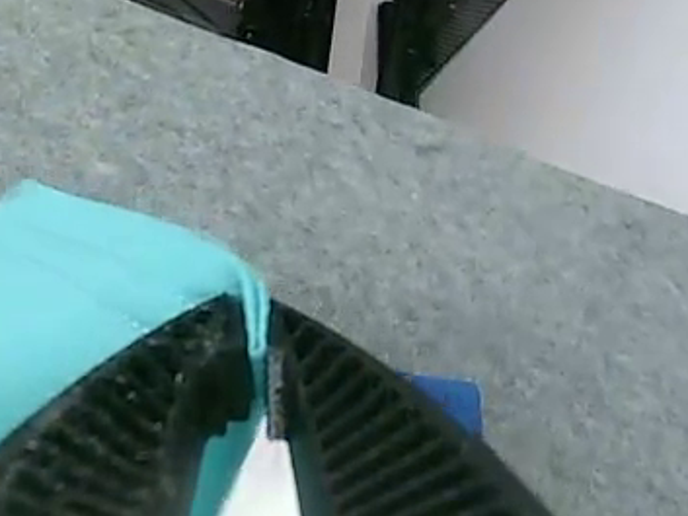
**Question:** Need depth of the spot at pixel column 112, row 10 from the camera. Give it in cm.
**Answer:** 45.0 centimetres

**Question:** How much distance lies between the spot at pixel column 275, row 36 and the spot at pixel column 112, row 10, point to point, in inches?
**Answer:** 27.4 inches

